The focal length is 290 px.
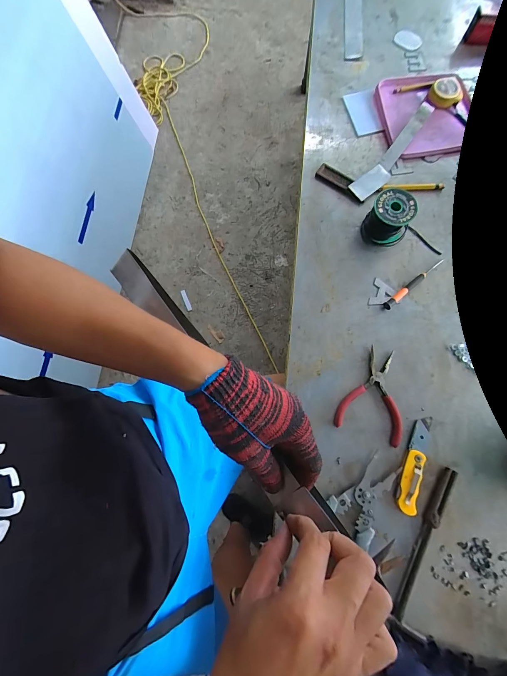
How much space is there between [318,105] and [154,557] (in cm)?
86.0

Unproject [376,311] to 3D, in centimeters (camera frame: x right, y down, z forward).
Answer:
(21.5, -4.6, 51.6)

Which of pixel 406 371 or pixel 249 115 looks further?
pixel 249 115

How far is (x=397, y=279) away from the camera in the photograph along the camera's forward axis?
0.528m

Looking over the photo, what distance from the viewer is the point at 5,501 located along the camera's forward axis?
207mm

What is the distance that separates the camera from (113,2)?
1654mm

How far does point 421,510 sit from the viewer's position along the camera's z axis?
438mm

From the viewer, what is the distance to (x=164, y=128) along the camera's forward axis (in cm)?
155.9

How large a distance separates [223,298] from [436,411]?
1.012m

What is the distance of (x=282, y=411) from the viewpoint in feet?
0.816

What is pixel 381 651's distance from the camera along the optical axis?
0.203 m

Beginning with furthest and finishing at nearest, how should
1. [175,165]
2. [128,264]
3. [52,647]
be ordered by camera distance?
[175,165]
[128,264]
[52,647]

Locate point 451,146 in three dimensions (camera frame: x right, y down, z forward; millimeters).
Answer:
(404, -391, 600)

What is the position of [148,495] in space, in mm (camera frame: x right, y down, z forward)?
(-131, 198, 369)

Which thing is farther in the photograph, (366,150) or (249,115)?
(249,115)

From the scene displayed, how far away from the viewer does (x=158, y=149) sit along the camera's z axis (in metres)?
1.542

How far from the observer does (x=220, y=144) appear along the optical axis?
5.000 ft

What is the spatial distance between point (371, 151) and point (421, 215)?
175 mm

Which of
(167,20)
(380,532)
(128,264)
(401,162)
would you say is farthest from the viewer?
(167,20)

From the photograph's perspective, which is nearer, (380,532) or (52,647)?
(52,647)

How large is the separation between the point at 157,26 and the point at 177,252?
60.19 inches

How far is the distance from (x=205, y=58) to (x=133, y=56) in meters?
0.456

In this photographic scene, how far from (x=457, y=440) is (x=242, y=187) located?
1.427 m
